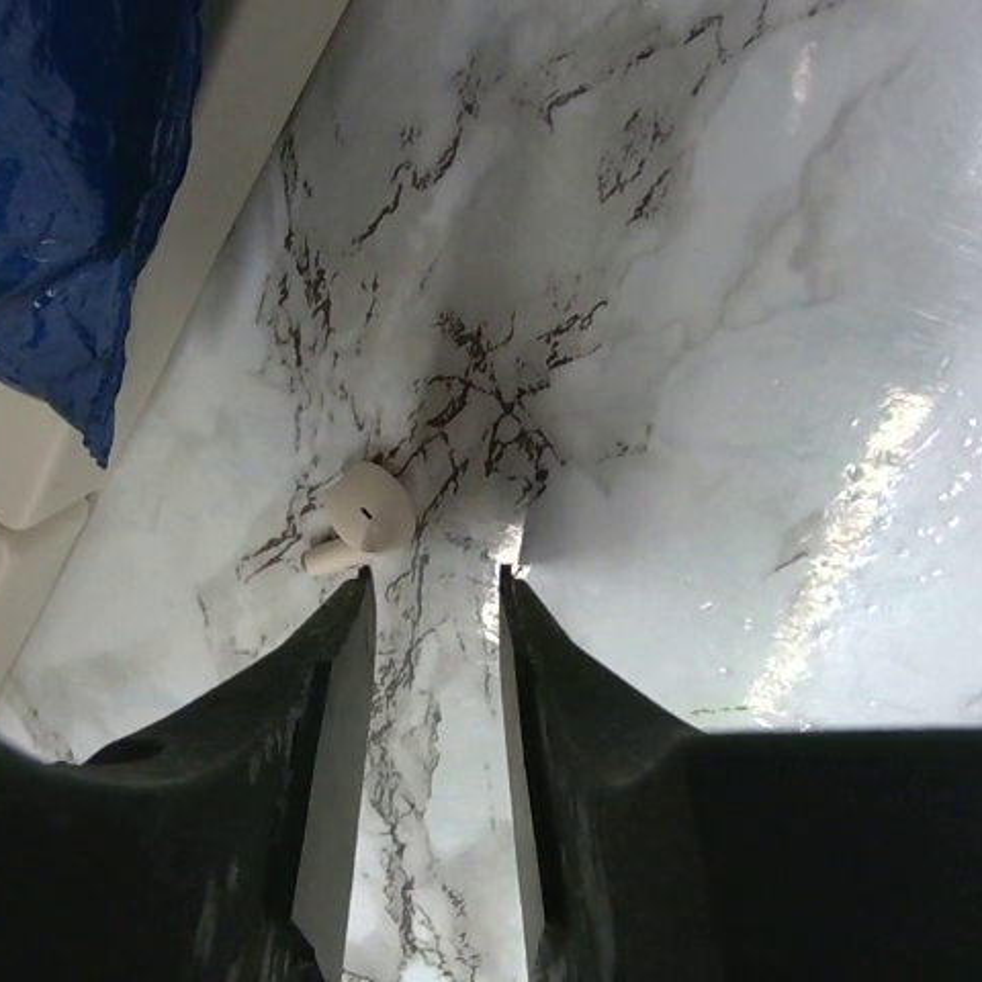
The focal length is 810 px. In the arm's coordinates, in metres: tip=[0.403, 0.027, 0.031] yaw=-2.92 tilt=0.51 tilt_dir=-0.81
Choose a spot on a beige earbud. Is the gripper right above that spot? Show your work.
Beige earbud: pixel (367, 506)
Going straight down, the gripper lands at: (461, 560)
Offset right in the image ≈ -0.014 m
Offset up in the image ≈ 0.016 m
Image right, in the arm's axes = (cos(yaw), sin(yaw)) = (cos(-2.92), sin(-2.92)) = (-0.976, -0.220)
Image up, in the arm's axes = (-sin(yaw), cos(yaw)) = (0.220, -0.976)
Move = offset right × image right + offset up × image up = -0.014 × (-0.976, -0.220) + 0.016 × (0.220, -0.976) = (0.017, -0.013) m
Goal = tip + move = (0.403, 0.027) + (0.017, -0.013) = (0.420, 0.014) m
Distance to move = √(0.017² + (-0.013)²) = 0.021 m
Lined up (within 0.02 m)? 0.021 ≥ 0.02, so no
